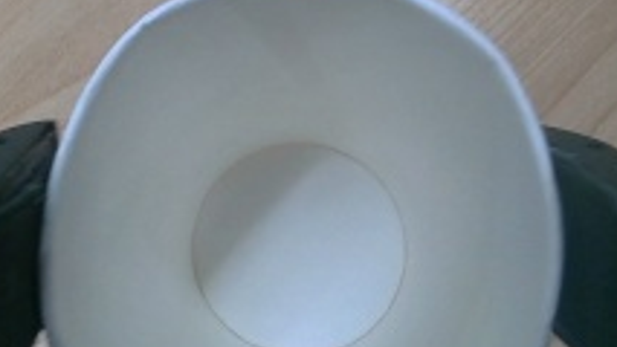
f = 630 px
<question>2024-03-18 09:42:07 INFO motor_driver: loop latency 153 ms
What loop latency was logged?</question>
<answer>The logged loop latency was 153 ms.</answer>
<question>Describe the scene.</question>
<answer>A white paper cup is seen from above, with its open top facing the camera and nothing inside. Dark gripper fingers are on its left and right sides. The surface beneath looks like light wood.</answer>
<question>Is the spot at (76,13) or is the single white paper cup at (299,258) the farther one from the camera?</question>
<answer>Between the single white paper cup at (299,258) and the spot at (76,13), the one that lies farther from the camera is the spot at (76,13).</answer>
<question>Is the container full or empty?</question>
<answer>Empty</answer>
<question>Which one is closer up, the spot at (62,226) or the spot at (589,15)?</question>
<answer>Of the spot at (62,226) and the spot at (589,15), nearest the camera position is the spot at (62,226).</answer>
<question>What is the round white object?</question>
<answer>A paper cup</answer>
